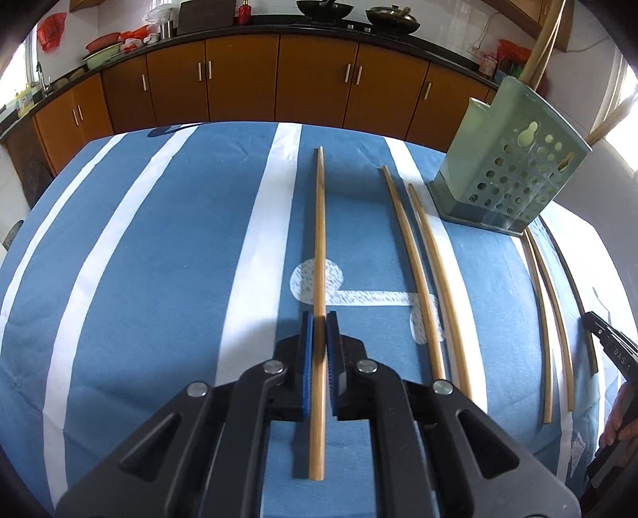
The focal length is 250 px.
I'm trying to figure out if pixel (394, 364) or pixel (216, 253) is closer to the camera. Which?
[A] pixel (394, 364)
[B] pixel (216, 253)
[A]
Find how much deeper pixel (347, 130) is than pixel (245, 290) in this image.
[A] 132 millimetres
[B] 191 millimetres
[A]
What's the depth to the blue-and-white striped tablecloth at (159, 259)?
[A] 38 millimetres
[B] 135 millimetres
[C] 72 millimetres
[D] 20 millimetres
[B]
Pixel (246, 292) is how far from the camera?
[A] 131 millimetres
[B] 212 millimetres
[A]
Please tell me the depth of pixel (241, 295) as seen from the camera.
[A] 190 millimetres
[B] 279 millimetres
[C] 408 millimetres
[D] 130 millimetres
[D]
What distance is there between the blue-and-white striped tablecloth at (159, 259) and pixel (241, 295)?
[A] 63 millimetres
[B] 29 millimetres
[A]
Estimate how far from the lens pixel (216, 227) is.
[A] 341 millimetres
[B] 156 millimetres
[B]
